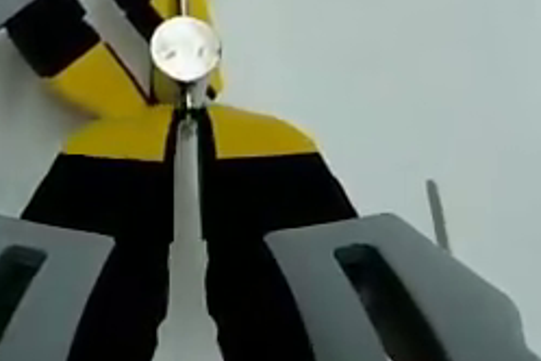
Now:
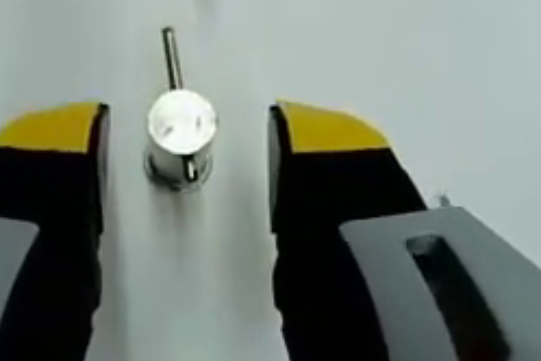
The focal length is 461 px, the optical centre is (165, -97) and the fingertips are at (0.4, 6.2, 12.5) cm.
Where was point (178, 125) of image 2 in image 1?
[180, 51]
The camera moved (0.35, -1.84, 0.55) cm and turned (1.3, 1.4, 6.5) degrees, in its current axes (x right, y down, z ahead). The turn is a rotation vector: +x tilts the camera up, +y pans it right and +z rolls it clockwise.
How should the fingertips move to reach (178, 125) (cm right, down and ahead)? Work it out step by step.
In image 1: (180, 51)
Lens distortion: too large to triangulate
Depth ≈ 11.4 cm
Right of the camera ≈ 0.3 cm
Down from the camera ≈ 6.0 cm
From the fingertips = (right, down, depth) - fingertips = (0.3, 6.0, 11.4) - (0.4, 6.2, 12.5) = (-0.1, -0.2, -1.1) cm
Would the fingertips close on that exact spot? yes
